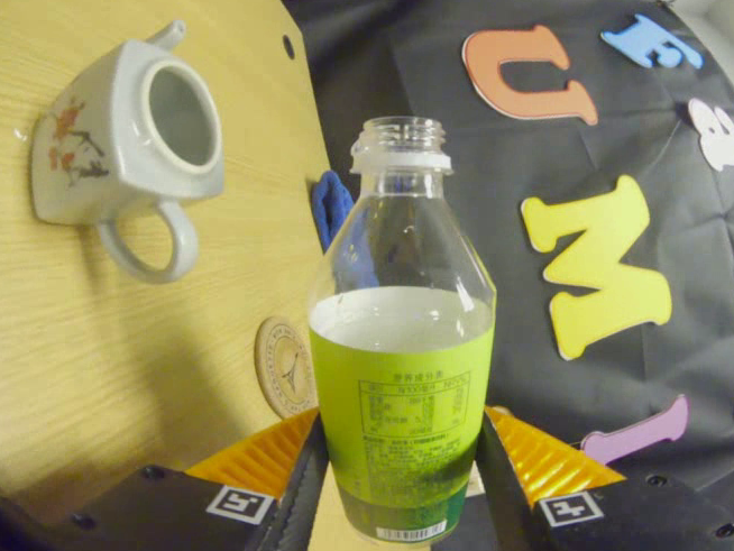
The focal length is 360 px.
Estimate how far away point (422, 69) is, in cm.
71.5
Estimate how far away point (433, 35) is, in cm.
72.8
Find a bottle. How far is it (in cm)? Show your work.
Pixel: (403, 291)
Edge pixels: (308, 324), (492, 334)
Span in the image = √((492 − 308)² + (334 − 324)²) = 184 px
Real span ≈ 5.4 cm
Distance = focal length × real span / span in the image = 360 × 5.4 / 184 = 10.6 cm
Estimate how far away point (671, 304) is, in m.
0.65
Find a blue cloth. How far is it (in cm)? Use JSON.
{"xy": [323, 212], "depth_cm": 48.2}
